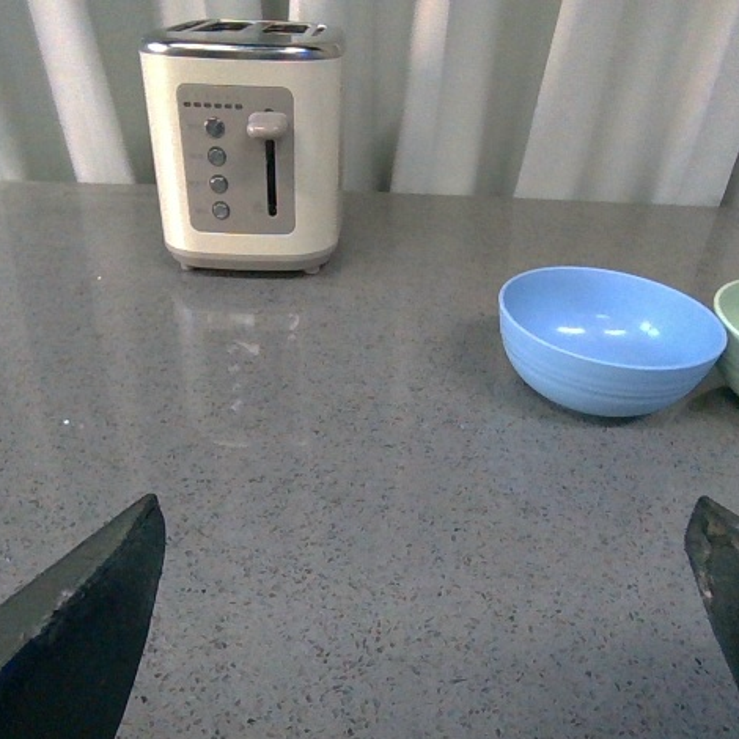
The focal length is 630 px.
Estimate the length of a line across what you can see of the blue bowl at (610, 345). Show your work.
Real size ≈ 12.6 cm
Opposite edges: (503, 341), (725, 341)
Apparent size = 725 − 503 = 222 px
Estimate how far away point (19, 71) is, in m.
0.722
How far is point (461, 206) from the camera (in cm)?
74.7
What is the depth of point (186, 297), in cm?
50.6
